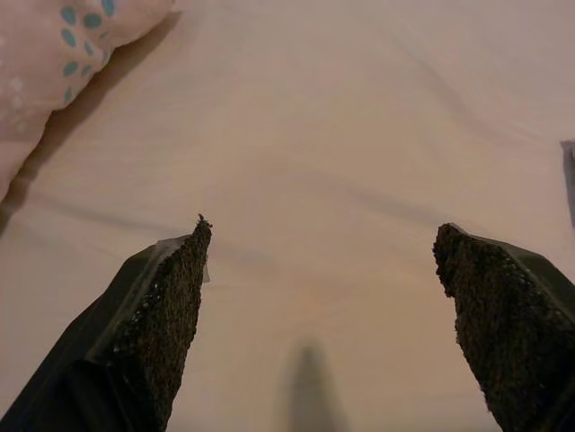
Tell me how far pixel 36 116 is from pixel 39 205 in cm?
6.2

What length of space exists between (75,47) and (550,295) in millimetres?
308

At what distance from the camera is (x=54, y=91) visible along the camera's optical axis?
0.831 ft

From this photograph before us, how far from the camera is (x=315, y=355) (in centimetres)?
18.1

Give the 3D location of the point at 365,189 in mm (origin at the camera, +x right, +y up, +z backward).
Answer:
(49, 15, -226)

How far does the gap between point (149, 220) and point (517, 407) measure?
0.213 metres

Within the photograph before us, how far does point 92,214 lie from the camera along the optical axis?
0.241 m

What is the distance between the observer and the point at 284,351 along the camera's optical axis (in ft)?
0.600

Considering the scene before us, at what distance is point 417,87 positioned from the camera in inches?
10.70

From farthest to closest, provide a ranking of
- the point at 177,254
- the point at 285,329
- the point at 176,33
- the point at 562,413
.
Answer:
the point at 176,33
the point at 285,329
the point at 177,254
the point at 562,413

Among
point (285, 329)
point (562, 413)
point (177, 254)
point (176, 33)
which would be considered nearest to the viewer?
point (562, 413)

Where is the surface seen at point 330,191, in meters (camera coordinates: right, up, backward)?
(0.027, 0.013, -0.228)

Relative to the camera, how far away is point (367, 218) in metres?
0.219

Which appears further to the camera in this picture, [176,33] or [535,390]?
[176,33]

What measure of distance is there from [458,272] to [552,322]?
2.8cm

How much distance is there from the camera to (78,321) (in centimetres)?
6.6

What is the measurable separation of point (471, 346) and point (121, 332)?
0.080 meters

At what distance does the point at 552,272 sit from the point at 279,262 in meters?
0.149

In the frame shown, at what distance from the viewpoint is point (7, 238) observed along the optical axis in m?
0.236

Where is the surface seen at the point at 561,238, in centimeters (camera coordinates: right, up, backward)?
(15.3, -1.4, -19.9)

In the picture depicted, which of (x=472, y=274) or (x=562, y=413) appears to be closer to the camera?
(x=562, y=413)

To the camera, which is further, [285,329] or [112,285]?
[285,329]

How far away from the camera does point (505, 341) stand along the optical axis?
0.247 feet
